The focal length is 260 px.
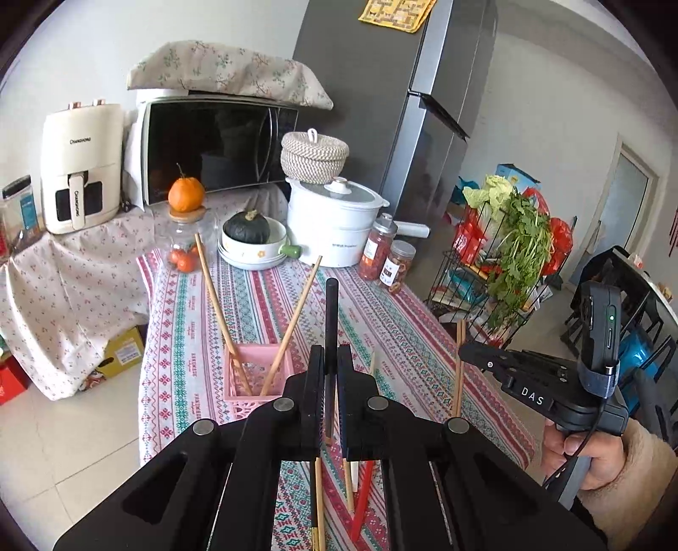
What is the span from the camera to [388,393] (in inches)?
15.18

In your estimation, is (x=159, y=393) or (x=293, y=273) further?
(x=293, y=273)

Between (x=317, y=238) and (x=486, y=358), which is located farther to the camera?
(x=317, y=238)

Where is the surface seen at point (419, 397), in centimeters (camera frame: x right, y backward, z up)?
(14.7, -38.7, -18.5)

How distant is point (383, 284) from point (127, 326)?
68.4 centimetres

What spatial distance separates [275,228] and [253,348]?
383 millimetres

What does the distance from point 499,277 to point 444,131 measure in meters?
0.681

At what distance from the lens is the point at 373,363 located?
0.428 meters

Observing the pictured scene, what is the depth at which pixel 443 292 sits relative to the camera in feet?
2.472

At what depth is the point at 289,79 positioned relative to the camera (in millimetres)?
537

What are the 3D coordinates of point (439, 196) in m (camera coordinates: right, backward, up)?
(0.543, -1.177, 0.452)

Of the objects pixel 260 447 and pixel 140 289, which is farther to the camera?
pixel 140 289

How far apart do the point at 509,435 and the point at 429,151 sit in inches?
33.88

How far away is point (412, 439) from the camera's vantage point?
0.201 feet

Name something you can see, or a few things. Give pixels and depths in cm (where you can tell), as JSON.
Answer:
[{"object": "red plastic spoon handle", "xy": [363, 500], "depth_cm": 23.4}, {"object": "white spoon handle", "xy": [354, 474], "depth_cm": 26.3}, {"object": "slim black chopstick", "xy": [331, 322]}]

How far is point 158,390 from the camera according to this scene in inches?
11.41

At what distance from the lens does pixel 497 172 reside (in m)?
1.132

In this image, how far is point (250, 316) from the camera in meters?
0.459
